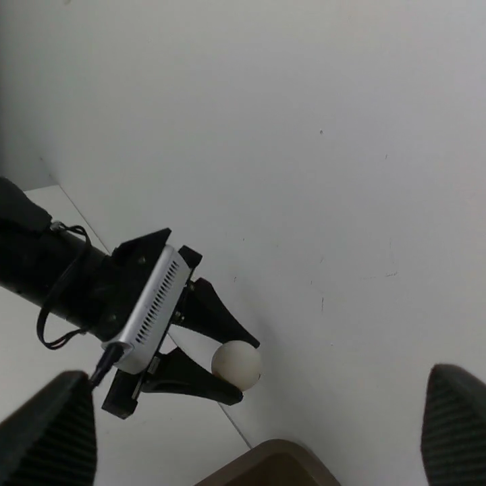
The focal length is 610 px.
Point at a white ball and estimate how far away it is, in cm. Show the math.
Location: (235, 365)
Opposite edges: (216, 351), (260, 375)
Size in the image = √((260 - 216)² + (375 - 351)²) = 50 px
Real size ≈ 4.0 cm
Depth = focal length × real size / size in the image = 610 × 4.0 / 50 = 48.8 cm
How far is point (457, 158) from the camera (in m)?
0.378
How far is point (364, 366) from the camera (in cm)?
49.5
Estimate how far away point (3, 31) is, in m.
0.934
